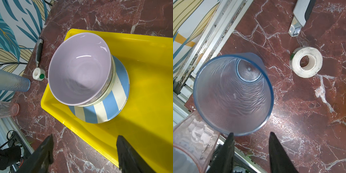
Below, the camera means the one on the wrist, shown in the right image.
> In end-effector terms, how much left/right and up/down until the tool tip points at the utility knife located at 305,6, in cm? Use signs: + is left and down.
[-9.6, -10.2]
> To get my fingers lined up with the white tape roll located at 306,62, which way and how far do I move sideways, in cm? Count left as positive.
-11.5
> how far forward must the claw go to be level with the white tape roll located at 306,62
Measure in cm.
14.9
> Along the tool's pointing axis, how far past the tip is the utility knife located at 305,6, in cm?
15.9
